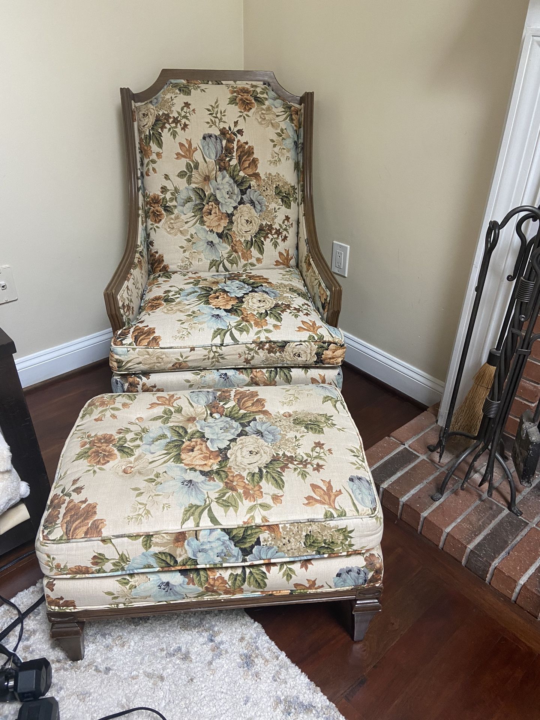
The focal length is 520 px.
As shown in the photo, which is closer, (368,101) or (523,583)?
(523,583)

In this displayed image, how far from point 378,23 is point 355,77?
0.52ft

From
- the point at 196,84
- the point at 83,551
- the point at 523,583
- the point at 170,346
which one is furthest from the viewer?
the point at 196,84

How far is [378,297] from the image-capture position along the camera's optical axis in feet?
5.97

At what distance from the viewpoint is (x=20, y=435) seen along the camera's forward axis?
1114mm

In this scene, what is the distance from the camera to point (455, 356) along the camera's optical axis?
148 cm

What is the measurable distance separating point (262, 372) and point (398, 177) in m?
0.75

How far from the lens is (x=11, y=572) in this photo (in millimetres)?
1225

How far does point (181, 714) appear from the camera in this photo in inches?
37.9

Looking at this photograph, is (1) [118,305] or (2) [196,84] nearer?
(1) [118,305]

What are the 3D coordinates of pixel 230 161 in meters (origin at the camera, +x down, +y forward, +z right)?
(-0.65, 1.68, -0.13)

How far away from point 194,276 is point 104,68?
2.38ft

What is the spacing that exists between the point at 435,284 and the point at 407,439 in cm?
49

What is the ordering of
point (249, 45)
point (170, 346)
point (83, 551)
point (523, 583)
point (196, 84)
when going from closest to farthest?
point (83, 551), point (523, 583), point (170, 346), point (196, 84), point (249, 45)

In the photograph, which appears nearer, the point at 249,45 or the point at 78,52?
the point at 78,52

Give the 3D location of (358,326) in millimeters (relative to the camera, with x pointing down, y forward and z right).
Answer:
(-126, 1950, 334)

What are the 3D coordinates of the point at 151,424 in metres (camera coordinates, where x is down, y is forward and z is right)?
(0.14, 1.12, -0.26)

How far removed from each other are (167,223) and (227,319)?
470mm

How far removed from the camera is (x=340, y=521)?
941mm

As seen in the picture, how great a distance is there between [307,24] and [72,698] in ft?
6.38

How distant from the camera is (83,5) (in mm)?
1546

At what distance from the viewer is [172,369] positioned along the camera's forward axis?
141cm

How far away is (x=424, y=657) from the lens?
42.3 inches
